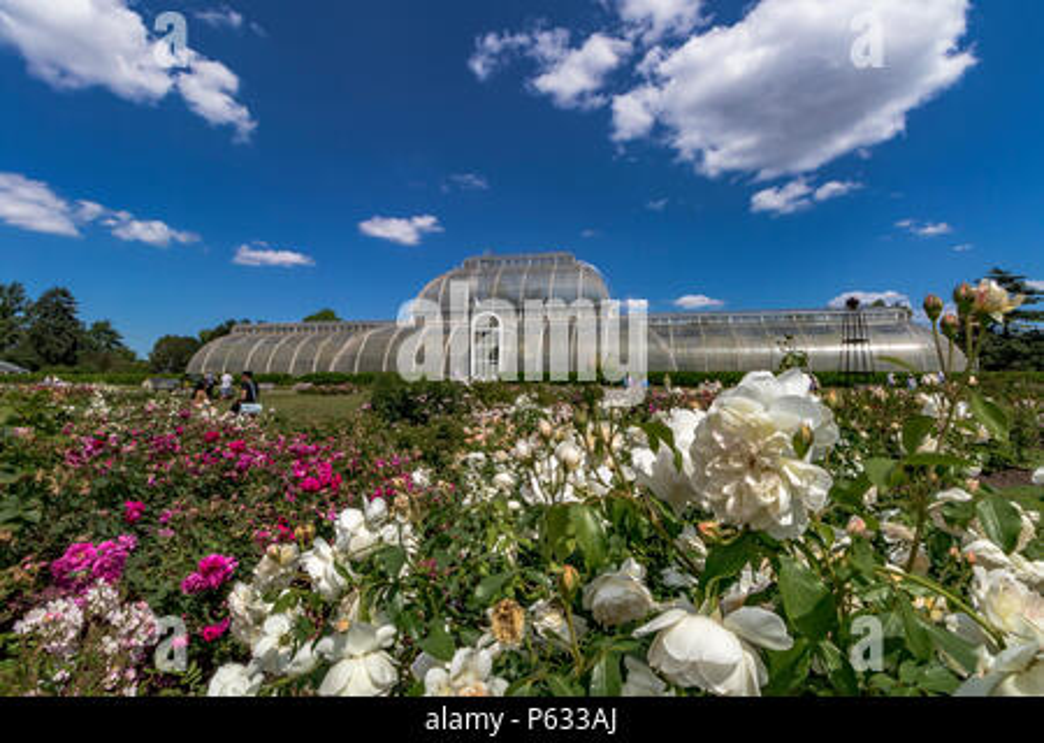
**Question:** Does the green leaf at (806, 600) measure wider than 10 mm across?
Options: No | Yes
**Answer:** Yes

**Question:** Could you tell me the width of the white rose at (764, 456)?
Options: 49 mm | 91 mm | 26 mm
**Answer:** 91 mm

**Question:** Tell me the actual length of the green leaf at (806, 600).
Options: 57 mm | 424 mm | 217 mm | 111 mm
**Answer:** 57 mm

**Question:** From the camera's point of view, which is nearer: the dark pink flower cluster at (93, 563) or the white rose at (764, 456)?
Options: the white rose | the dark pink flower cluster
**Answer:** the white rose

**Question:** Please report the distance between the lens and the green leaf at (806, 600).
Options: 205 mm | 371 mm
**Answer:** 371 mm

